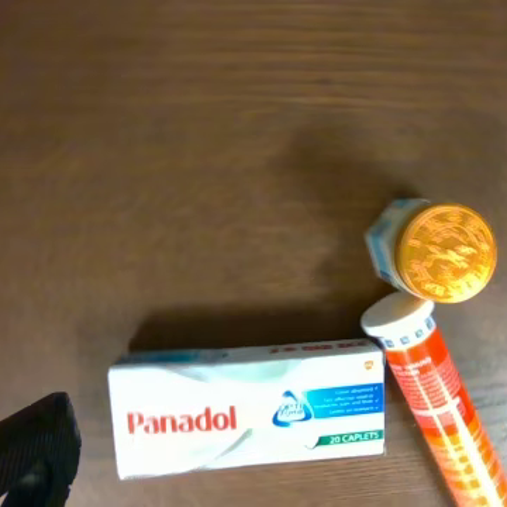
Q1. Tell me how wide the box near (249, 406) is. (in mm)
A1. 52 millimeters, roughly.

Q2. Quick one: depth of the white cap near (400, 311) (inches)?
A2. I'd estimate 8.2 inches.

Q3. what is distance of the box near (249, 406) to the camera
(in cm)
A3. The camera is 20.3 centimeters from the box near (249, 406).

